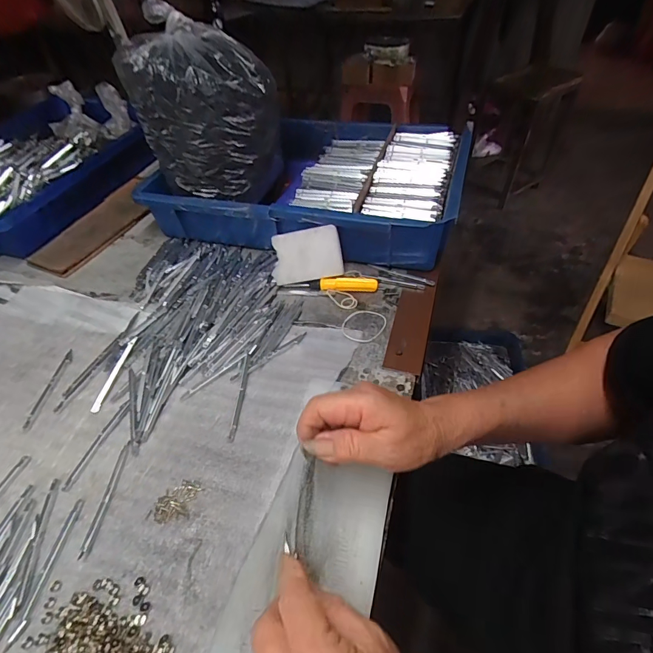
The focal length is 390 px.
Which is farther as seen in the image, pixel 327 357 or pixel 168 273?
pixel 168 273

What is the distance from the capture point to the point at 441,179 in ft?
1.642

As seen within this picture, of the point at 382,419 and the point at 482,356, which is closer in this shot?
the point at 382,419

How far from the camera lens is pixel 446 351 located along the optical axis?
1.108 metres

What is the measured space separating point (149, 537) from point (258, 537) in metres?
0.086

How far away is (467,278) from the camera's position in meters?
1.317

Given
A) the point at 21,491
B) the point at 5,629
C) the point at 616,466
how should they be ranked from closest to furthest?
the point at 616,466 → the point at 5,629 → the point at 21,491

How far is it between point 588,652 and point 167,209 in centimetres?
56.1

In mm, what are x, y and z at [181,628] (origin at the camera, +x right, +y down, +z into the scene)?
(-97, 201, 258)

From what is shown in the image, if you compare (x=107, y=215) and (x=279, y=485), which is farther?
(x=107, y=215)

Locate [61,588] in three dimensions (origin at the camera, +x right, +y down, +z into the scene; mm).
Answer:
(-190, 188, 278)

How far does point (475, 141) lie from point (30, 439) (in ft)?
6.082

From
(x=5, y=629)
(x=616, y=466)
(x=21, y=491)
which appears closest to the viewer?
(x=616, y=466)

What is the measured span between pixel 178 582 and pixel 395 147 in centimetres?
55.8

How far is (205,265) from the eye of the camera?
0.512m

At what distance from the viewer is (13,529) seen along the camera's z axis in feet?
0.996

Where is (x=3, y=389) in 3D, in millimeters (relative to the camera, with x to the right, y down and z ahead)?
(-331, 64, 398)

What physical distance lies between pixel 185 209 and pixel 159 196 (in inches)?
1.53

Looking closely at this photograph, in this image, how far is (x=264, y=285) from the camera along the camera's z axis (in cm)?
47.7

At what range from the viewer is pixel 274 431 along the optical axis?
34.8 cm

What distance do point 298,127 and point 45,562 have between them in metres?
0.603

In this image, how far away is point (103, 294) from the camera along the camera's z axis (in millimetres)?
496

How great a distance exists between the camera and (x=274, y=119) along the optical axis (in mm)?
532
